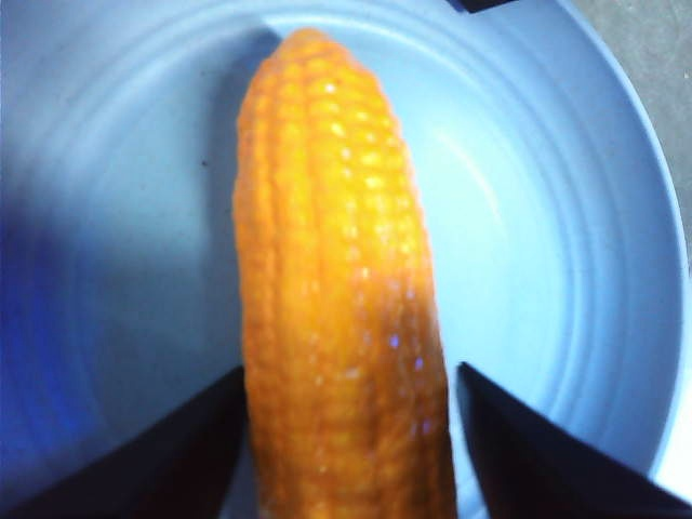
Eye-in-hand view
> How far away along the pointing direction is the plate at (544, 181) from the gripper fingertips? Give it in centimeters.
8.1 cm
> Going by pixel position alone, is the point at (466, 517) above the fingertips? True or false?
false
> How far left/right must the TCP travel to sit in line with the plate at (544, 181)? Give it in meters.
0.071 m to the right
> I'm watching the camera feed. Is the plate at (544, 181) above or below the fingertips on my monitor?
above
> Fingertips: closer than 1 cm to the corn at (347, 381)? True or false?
false
